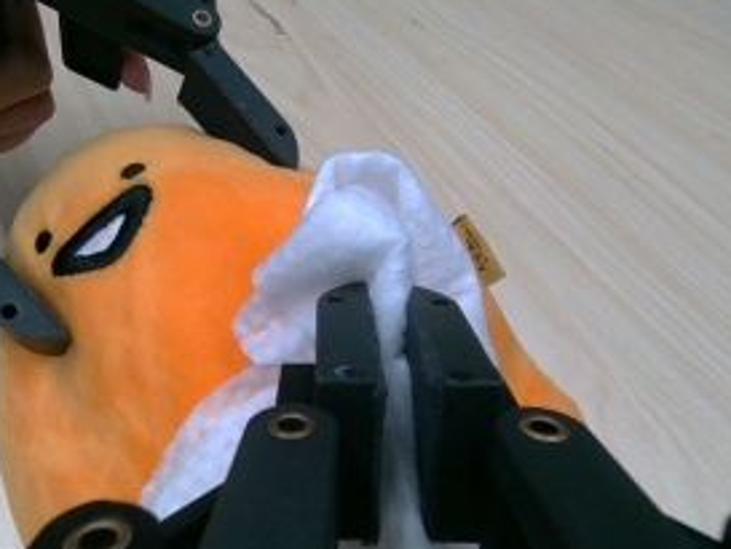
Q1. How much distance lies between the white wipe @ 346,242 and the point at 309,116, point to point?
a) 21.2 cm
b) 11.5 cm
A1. a)

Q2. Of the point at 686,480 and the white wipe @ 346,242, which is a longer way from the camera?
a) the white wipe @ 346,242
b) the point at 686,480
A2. b)

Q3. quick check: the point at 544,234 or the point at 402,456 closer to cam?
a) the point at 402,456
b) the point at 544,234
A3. a)

